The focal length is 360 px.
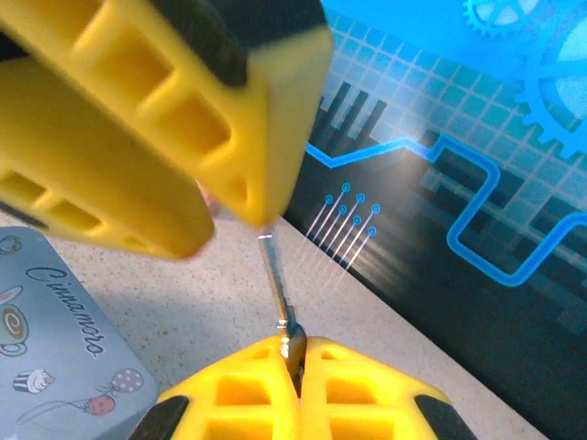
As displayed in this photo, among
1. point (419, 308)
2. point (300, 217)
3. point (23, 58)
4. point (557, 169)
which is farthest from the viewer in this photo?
point (300, 217)

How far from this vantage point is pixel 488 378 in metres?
0.57

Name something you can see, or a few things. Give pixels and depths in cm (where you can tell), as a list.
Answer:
- pale blue tin [55,340]: 20.0 cm
- key [275,283]

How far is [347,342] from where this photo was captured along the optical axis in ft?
1.57

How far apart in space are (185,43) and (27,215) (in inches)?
2.46

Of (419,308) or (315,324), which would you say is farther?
(419,308)

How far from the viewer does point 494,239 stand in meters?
0.56

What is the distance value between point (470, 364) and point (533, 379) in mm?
85

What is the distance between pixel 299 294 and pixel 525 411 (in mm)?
389

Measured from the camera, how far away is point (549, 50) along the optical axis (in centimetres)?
51.5

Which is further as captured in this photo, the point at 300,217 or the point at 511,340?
the point at 300,217

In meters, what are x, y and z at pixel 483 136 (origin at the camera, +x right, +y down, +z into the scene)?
(0.301, -0.140, 0.567)

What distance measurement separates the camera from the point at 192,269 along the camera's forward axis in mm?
452

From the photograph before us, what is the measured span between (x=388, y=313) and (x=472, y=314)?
0.437 feet

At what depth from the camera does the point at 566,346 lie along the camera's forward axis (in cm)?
51.1

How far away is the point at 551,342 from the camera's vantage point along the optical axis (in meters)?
0.52

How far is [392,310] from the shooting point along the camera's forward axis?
0.63 metres

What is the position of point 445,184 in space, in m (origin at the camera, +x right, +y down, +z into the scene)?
(0.253, -0.066, 0.602)
